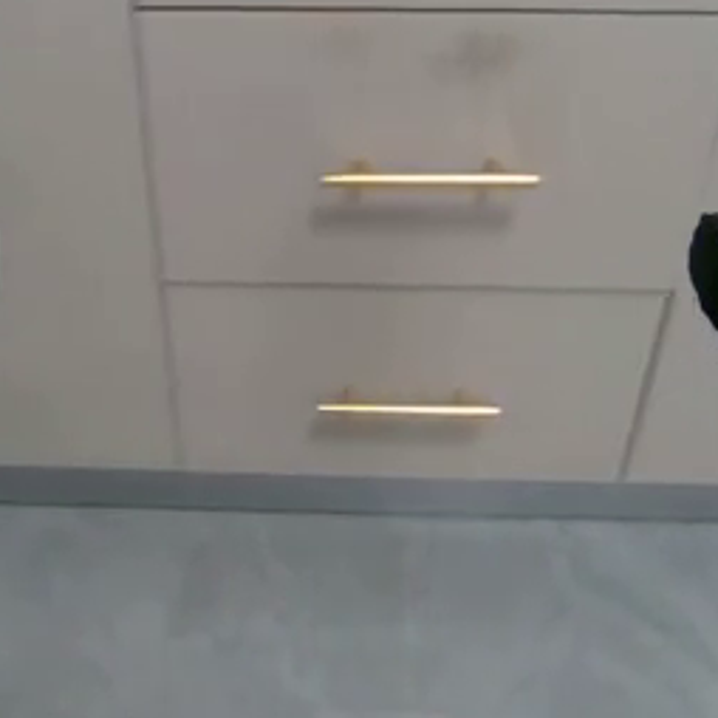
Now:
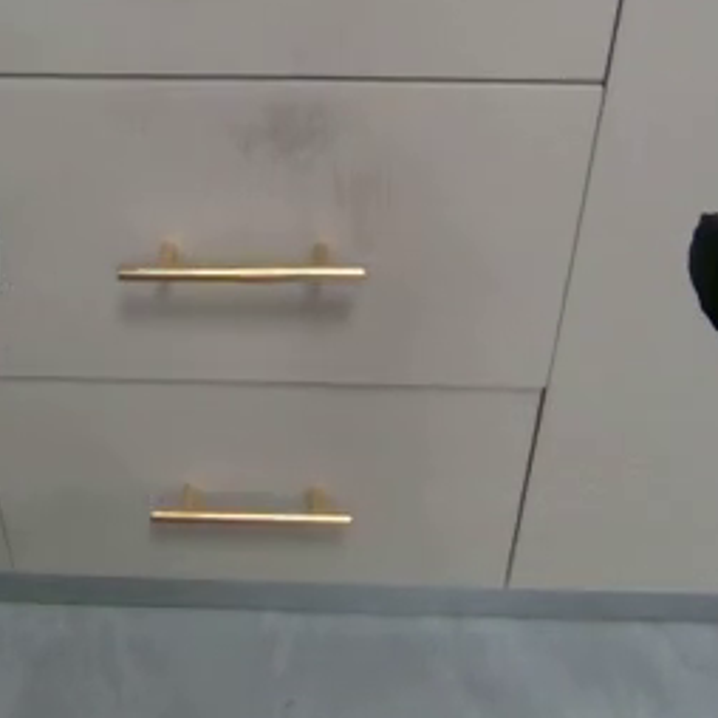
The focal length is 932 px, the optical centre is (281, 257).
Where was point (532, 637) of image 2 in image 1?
[636, 535]
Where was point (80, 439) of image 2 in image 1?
[256, 343]
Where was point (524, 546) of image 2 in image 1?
[639, 443]
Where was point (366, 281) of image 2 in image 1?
[531, 188]
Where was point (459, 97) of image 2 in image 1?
[623, 25]
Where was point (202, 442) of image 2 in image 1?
[364, 344]
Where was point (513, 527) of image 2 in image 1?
[631, 423]
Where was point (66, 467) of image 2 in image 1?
[239, 371]
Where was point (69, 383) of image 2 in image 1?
[253, 289]
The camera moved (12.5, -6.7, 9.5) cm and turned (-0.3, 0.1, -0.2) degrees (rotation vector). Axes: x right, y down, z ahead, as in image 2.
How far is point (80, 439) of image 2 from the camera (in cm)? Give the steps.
Same point in image 1: (256, 343)
Lens distortion: small
Corrected for the turn = (256, 343) rotated by (0.3, -0.1, 0.2) degrees = (254, 338)
Parallax in x = 254 − 80 = 174 px
Pixels from centre = 254 − 281 = -27 px
Depth = (focal length × move right − pixels from centre × move ahead) / parallax = (932 × 12.5 − (-27) × 9.5) / 174 = (11650 − (-256.5)) / 174 = 11906.5 / 174 = 68.4 cm
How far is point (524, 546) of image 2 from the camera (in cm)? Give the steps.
Same point in image 1: (639, 443)
Lens distortion: small
Corrected for the turn = (639, 443) rotated by (0.3, -0.1, 0.2) degrees = (636, 439)
Parallax in x = 636 − 524 = 112 px
Pixels from centre = 636 − 281 = 355 px
Depth = (focal length × move right − pixels from centre × move ahead) / parallax = (932 × 12.5 − 355 × 9.5) / 112 = (11650 − 3372.5) / 112 = 8277.5 / 112 = 73.9 cm
